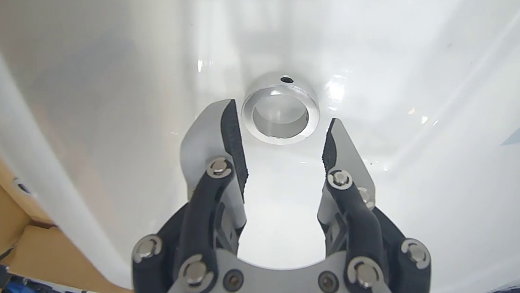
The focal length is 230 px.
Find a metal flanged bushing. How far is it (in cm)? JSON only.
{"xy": [280, 110], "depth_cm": 15.6}
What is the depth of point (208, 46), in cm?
12.9
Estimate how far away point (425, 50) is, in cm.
13.0
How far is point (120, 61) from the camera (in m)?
0.12
